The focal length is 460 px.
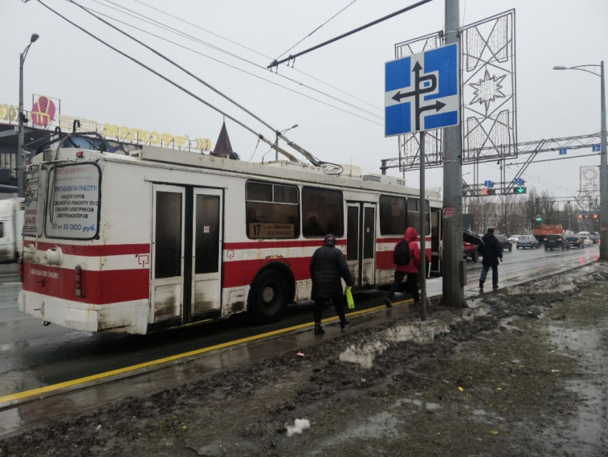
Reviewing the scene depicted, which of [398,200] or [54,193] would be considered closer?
[54,193]

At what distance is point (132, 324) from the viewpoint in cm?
628

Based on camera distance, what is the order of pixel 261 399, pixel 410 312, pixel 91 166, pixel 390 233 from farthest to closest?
pixel 390 233 → pixel 410 312 → pixel 91 166 → pixel 261 399

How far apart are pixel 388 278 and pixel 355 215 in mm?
2037

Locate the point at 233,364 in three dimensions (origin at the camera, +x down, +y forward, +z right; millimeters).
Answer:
(1748, 5848, -904)

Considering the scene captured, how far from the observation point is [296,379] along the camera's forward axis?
5.09 m

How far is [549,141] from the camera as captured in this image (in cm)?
3131

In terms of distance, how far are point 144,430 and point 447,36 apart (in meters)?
8.59

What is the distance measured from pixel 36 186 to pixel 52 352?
2.48 metres

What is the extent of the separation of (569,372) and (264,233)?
505cm

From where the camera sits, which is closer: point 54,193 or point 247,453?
point 247,453

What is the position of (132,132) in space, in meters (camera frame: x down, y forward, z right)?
(-8.99, 42.59, -16.01)

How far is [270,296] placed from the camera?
8531 millimetres

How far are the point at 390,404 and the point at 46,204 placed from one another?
5.52 metres

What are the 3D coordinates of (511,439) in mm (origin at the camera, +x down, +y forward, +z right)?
(1707, 3695, 1678)

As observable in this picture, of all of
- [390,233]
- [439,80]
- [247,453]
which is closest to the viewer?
[247,453]

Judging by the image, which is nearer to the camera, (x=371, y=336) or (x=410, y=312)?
(x=371, y=336)

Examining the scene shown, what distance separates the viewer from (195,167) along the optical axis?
7.11m

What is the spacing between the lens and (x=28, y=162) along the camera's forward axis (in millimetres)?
7289

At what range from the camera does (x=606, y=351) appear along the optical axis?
252 inches

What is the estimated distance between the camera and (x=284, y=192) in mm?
8641

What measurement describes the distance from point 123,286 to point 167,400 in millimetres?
2196

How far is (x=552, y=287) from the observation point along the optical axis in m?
12.4
